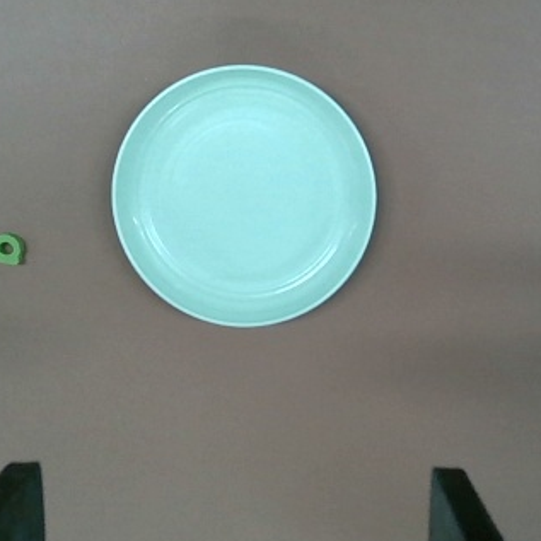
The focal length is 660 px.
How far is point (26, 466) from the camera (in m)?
0.14
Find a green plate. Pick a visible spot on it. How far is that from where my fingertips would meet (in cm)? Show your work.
Where the fingertips would meet: at (242, 482), depth: about 16.4 cm
Green plate: at (244, 195), depth: about 51.8 cm
Ahead = object depth - fingertip depth = 51.8 - 16.4 = 35.4 cm
Right of the fingertips: about -2.1 cm
Down from the fingertips: about -9.6 cm
Total distance = sqrt(ahead^2 + right^2 + down^2) = sqrt(35.4^2 + (-2.1)^2 + (-9.6)^2) = 36.7 cm
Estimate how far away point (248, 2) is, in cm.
49.5
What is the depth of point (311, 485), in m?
0.57
